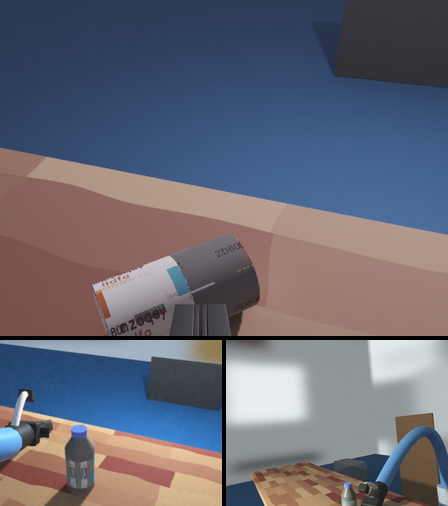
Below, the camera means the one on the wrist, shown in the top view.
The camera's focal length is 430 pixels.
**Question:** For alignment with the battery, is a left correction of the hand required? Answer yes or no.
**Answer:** yes

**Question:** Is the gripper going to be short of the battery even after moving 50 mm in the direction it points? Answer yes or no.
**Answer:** no

